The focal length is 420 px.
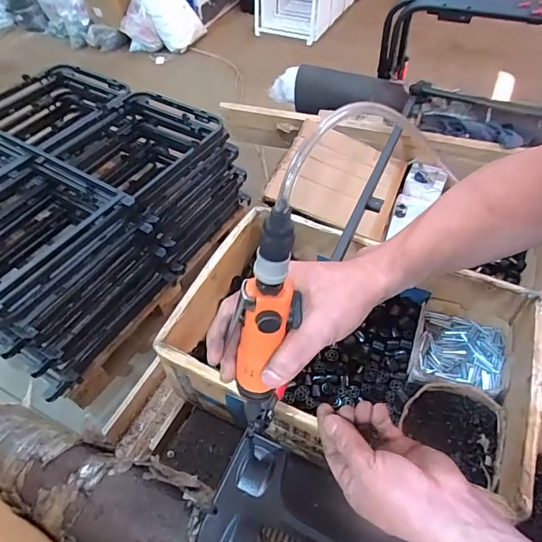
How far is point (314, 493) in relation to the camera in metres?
0.67

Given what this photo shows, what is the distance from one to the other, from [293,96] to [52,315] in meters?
0.94

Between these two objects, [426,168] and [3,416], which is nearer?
[3,416]

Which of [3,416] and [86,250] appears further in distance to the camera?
[86,250]

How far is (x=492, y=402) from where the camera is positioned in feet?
2.12

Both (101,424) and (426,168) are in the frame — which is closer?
(426,168)

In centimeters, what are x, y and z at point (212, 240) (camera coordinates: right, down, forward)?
(-25.1, -13.4, 178.3)

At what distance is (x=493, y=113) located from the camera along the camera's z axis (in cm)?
90.9

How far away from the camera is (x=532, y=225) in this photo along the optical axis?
0.38 m

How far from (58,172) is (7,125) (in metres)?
0.66

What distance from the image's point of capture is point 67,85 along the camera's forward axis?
2054 mm

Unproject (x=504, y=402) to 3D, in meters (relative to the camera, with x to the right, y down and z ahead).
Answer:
(0.360, 0.201, 0.645)

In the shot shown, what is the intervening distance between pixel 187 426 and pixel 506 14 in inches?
41.02

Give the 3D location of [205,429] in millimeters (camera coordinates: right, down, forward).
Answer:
(-111, 269, 720)

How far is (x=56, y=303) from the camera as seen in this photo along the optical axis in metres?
1.22

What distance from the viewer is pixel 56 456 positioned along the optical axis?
527 millimetres

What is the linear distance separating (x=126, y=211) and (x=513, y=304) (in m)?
1.09

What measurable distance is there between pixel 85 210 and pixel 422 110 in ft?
4.06

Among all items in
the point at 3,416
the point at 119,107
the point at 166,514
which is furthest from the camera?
the point at 119,107

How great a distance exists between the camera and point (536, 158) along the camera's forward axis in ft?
1.26

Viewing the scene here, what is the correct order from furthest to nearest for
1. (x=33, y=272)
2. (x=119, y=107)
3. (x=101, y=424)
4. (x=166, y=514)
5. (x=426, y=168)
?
1. (x=119, y=107)
2. (x=101, y=424)
3. (x=33, y=272)
4. (x=426, y=168)
5. (x=166, y=514)

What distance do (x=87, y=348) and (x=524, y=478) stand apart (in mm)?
1281

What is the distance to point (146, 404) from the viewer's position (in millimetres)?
803
